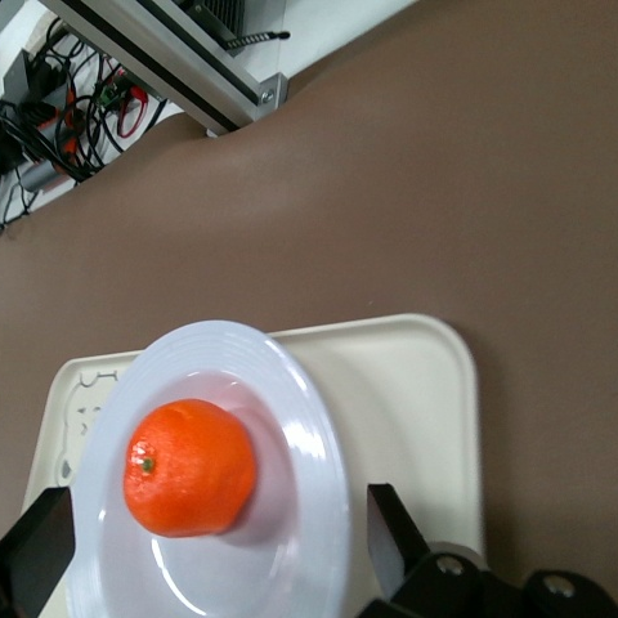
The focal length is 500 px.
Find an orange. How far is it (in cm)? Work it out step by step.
Location: (189, 477)
Endpoints: (189, 399), (189, 536)
Size in pixels = 536 - 399 = 137 px
True size ~ 7.1 cm
Depth = focal length * true size / size in pixels = 500 * 7.1 / 137 = 25.9 cm
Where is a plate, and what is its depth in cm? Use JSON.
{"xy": [281, 563], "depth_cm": 26.2}
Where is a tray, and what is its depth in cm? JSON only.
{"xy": [395, 379], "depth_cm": 24.8}
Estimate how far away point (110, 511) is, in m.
0.328
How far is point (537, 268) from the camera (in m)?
0.223
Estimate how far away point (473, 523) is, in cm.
20.4
